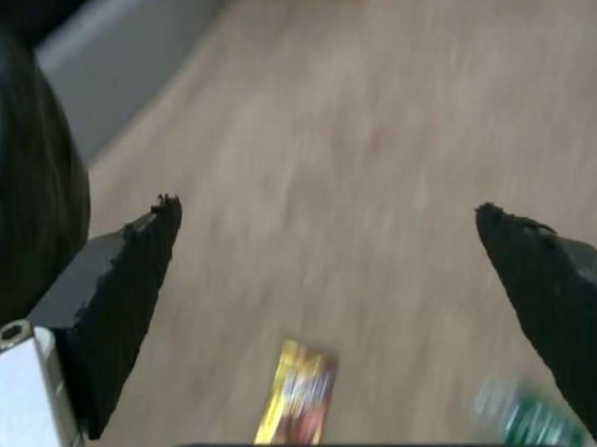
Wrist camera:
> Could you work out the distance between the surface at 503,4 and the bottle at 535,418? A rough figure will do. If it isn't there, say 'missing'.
Around 64 cm
